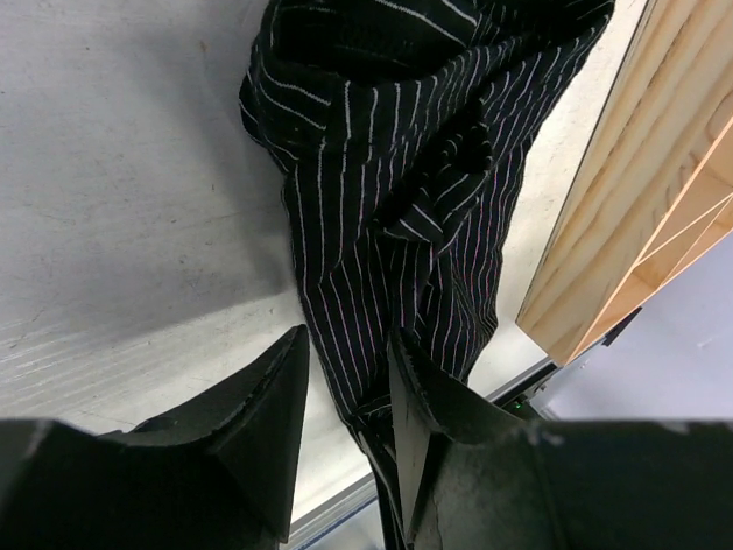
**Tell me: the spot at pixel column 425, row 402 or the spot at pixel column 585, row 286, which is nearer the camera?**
The spot at pixel column 425, row 402.

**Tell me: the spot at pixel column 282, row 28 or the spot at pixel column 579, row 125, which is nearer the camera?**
The spot at pixel column 282, row 28.

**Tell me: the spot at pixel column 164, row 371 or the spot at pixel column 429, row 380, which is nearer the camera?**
The spot at pixel column 429, row 380.

